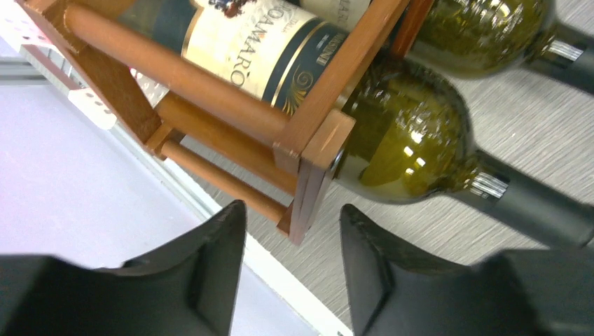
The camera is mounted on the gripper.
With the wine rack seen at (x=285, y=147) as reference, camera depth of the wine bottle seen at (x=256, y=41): farther.
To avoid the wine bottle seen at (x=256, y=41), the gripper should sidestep right.
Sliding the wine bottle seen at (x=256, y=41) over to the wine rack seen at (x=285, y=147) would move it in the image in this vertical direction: down.
